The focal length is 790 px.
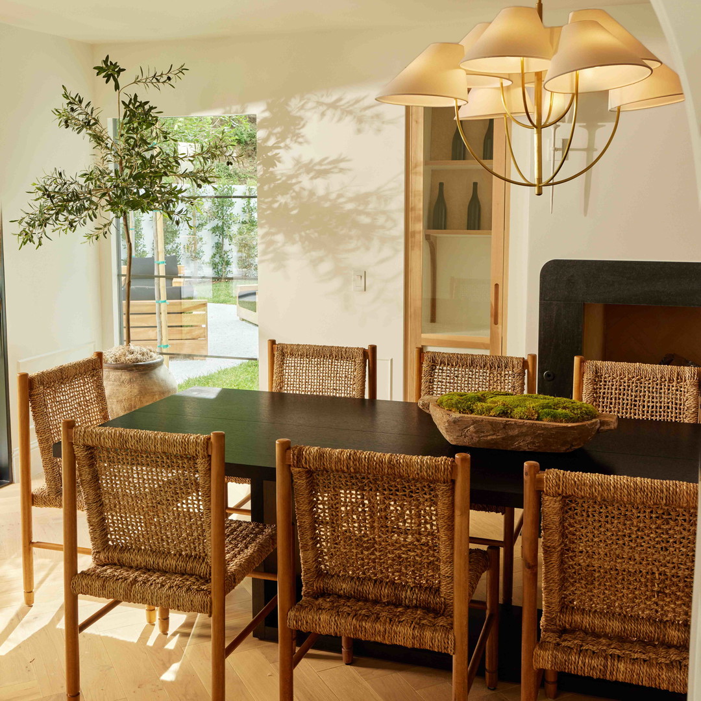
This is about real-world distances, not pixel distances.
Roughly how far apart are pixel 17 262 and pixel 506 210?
2.82m

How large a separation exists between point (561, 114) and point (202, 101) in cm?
295

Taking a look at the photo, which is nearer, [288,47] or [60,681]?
[60,681]

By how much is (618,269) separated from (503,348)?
2.68 feet

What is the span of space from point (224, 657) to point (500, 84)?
1.87m

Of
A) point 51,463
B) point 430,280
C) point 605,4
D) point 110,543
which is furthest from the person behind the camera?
point 430,280

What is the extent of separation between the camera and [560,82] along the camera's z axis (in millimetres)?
2361

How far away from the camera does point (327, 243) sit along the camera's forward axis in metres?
4.86

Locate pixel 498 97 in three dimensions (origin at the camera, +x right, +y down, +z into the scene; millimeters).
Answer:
(501, -855, 2676)

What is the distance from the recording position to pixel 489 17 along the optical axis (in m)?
4.26

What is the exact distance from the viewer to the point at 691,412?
2.98 m

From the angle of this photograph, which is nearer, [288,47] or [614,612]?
[614,612]

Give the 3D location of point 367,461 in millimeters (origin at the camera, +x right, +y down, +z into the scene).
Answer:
(41, 267, 1900)

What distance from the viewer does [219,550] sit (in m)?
2.15

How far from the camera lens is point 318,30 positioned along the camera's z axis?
463 centimetres

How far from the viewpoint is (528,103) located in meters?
3.43

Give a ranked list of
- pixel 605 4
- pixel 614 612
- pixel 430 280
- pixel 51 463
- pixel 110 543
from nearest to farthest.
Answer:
1. pixel 614 612
2. pixel 110 543
3. pixel 51 463
4. pixel 605 4
5. pixel 430 280

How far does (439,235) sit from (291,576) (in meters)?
2.96

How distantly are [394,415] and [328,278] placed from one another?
2.08m

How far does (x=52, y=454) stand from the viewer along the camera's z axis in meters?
2.78

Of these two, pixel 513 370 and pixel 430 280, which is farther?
pixel 430 280

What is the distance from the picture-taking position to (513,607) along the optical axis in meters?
2.87

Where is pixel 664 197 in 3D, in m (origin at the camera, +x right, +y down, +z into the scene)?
(1.60, -0.78, 4.05)
